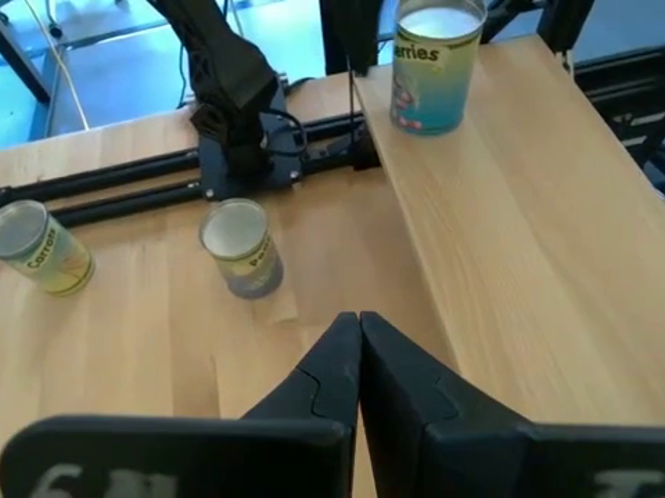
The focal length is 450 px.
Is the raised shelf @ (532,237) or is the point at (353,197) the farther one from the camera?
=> The point at (353,197).
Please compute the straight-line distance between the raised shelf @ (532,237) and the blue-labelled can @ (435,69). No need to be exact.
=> About 150 mm.
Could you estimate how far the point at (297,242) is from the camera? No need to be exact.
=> About 535 mm.
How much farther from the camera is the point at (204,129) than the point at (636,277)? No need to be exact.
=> About 168 mm.
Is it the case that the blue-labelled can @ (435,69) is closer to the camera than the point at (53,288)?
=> Yes.
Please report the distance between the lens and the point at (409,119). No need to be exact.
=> About 399 mm.
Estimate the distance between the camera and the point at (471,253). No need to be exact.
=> About 342 mm.
